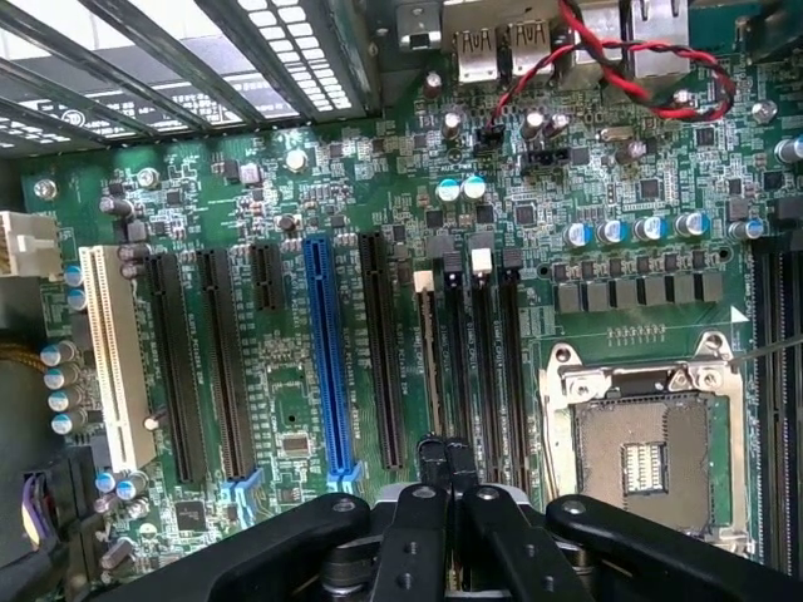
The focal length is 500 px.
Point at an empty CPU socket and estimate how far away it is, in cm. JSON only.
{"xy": [641, 457], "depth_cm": 18.8}
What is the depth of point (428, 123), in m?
0.18
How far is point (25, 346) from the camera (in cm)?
18.8
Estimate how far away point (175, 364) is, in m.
0.19
